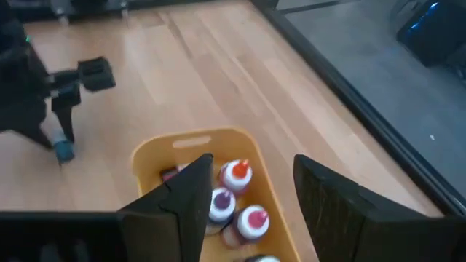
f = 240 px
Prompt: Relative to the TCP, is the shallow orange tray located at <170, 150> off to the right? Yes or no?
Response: no

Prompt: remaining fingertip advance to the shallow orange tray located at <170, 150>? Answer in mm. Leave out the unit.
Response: 158

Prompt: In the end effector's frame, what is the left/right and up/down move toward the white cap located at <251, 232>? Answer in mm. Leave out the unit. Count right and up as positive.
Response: (6, -105)

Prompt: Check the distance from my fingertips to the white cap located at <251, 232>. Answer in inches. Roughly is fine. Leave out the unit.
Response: 5

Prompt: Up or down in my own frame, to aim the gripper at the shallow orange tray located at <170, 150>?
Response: down

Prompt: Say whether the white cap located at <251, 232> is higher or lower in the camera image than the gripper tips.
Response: lower

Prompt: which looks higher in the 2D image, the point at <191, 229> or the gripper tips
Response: the gripper tips

